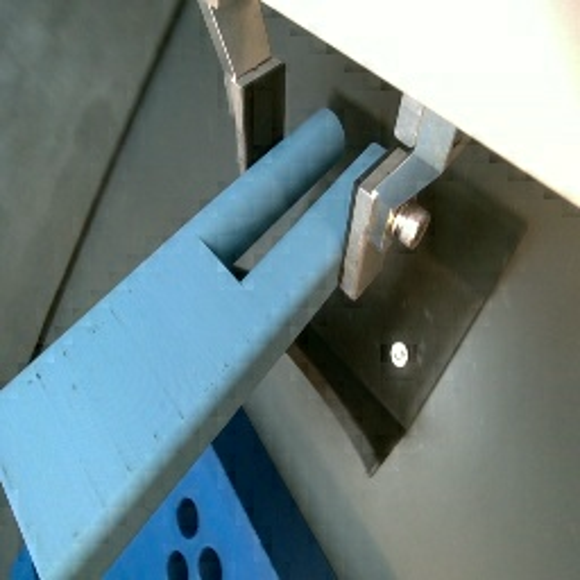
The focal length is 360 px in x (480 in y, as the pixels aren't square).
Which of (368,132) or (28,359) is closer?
(368,132)

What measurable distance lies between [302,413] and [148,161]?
0.23 m

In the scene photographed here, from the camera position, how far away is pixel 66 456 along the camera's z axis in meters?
0.10

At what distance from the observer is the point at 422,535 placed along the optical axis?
0.665ft

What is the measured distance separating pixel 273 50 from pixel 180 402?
0.808 ft

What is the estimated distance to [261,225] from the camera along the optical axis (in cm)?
15.3

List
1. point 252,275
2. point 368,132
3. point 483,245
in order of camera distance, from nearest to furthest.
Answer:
1. point 252,275
2. point 483,245
3. point 368,132

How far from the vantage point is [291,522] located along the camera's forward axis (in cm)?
22.4

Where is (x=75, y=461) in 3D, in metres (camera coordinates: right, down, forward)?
(-0.057, 0.035, 0.097)

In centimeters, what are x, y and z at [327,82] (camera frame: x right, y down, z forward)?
(3.2, -11.5, 25.7)

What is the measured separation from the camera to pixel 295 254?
13.2 centimetres

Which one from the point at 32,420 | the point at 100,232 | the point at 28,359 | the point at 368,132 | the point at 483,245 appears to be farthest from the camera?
the point at 28,359

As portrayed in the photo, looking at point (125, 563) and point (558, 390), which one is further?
point (125, 563)

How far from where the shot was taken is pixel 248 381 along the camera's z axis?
0.12 meters

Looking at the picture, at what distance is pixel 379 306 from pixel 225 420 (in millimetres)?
129

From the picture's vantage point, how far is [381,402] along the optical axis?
21.2 cm

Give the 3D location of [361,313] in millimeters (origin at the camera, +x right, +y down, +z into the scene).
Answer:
(49, 10, 223)

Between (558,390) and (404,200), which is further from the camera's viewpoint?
(558,390)

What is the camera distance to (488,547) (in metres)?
0.19

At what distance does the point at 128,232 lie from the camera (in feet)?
1.13

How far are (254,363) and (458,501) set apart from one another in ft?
0.49

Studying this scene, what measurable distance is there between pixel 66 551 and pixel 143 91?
13.38 inches

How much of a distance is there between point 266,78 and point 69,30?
276 millimetres
